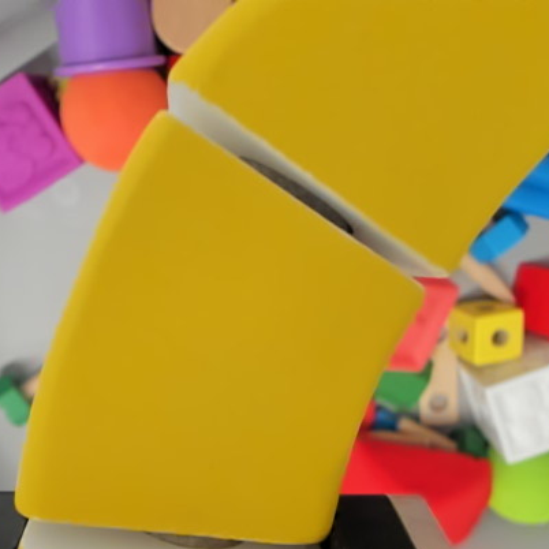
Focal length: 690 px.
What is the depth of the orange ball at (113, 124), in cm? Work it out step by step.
Actual size: about 4.9 cm
Endpoints: (113, 71), (113, 170)
Size in the image = 170 - 71 = 99 px
Depth = focal length * actual size / size in the image = 690 * 4.9 / 99 = 34.2 cm
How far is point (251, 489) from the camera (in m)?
0.086
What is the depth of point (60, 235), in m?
0.443
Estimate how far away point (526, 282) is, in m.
0.444
